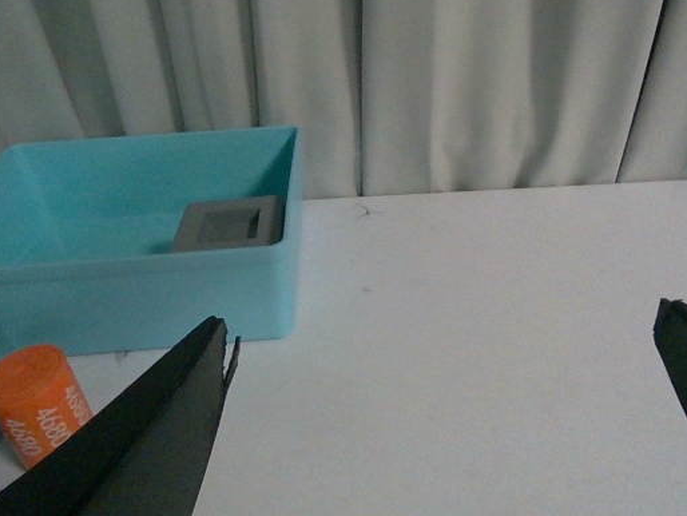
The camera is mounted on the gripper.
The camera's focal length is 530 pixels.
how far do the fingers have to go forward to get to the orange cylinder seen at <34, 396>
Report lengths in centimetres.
Roughly 14.4 cm ahead of the tips.
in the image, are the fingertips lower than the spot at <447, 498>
No.
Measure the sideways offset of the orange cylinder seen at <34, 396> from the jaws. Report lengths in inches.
Estimate: 8.6 in to the left.
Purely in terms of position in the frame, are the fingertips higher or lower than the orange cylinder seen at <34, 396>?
In the frame, the fingertips appear higher than the orange cylinder seen at <34, 396>.
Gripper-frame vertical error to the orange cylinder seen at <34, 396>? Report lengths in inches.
Move the gripper 7.7 in down.
